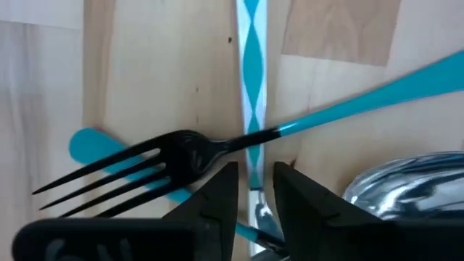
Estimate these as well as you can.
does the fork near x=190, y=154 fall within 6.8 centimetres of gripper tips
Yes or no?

Yes

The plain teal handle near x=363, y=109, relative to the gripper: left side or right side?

Right

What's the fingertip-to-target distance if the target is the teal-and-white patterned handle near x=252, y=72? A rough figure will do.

Roughly 2 inches

